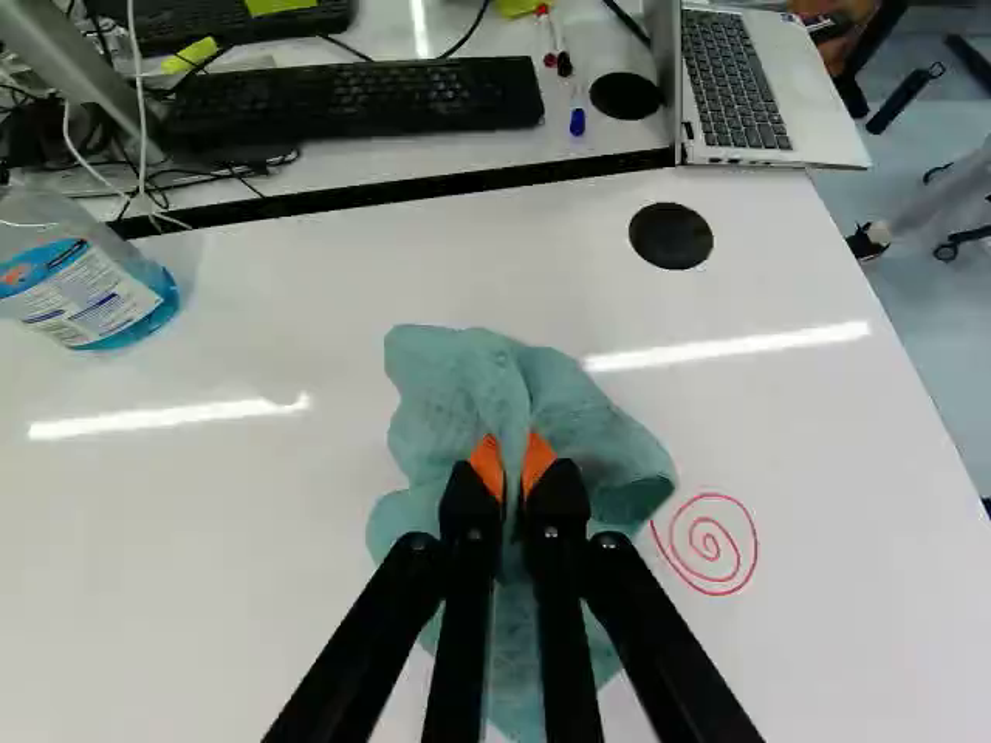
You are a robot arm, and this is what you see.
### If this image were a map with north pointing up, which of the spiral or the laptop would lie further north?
the laptop

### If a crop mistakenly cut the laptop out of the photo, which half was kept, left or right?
left

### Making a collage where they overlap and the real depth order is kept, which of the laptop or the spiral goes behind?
the laptop

